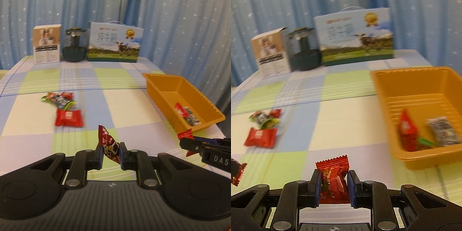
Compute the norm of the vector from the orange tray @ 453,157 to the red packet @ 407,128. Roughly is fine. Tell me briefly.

approx 9 cm

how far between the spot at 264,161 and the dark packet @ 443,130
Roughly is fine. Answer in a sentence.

It's about 33 cm.

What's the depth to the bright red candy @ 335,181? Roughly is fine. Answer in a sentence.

It's 13 cm away.

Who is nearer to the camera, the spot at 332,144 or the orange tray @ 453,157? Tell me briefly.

The orange tray @ 453,157, I think.

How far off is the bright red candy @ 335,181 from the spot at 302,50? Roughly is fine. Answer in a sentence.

I'd say 61 cm.

